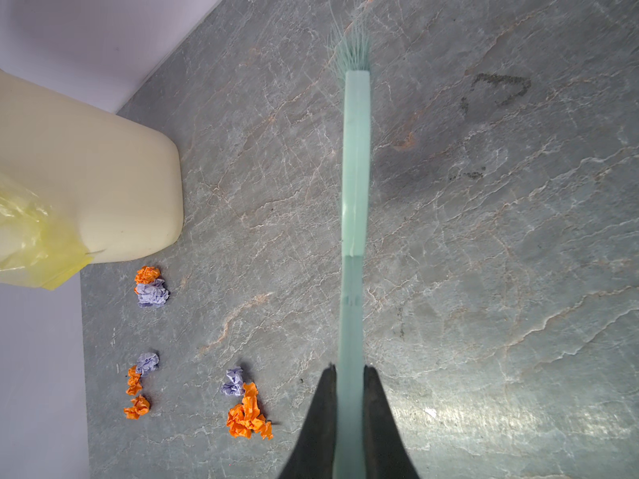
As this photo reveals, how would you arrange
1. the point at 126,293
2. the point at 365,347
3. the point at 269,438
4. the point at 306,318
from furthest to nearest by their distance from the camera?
the point at 126,293 → the point at 269,438 → the point at 306,318 → the point at 365,347

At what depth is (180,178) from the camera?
1.478 feet

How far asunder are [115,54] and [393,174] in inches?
21.80

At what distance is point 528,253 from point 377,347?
14.8 centimetres

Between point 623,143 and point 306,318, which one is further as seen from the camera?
point 306,318

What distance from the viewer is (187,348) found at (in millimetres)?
433

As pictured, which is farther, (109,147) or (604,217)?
(109,147)

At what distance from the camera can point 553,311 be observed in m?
0.176

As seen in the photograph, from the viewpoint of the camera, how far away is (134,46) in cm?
49.1

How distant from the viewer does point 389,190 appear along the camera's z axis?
0.814 ft

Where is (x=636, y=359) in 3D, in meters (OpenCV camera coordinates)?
(0.200, 0.071, 0.152)

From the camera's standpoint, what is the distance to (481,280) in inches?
7.97

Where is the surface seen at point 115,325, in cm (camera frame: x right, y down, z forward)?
(-39.6, 15.6, 57.9)

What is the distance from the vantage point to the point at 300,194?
12.23 inches

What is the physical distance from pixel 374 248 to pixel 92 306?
0.679 meters

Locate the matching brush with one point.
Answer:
(356, 166)

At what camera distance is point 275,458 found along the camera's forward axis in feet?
1.073

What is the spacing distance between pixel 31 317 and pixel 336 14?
2.757ft
